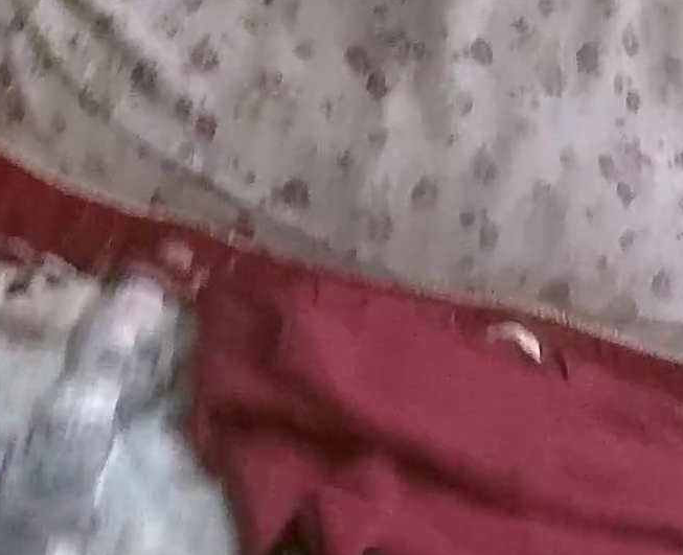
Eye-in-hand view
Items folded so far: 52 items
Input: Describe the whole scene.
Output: A pale fabric with dark spots fills the upper part of the view, and a dark red cloth lies below it. At the lower left is a blurry patch of pale blue, white and grey. The image is soft and slightly smeared, so fine details are hard to make out.
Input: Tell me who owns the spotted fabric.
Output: The photo can't show who owns it, so I can't tell.
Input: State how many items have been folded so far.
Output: 52 items
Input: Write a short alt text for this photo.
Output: Blurry close-up of a pale spotted fabric above a dark red cloth.
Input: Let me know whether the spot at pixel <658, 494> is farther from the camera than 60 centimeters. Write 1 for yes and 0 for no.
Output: 0
